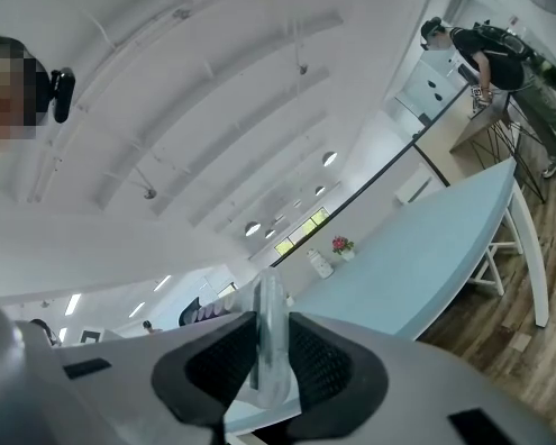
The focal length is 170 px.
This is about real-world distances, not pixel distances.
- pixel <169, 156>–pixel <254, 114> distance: 6 ft
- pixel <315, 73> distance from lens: 10 ft
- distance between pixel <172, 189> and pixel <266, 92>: 9 ft
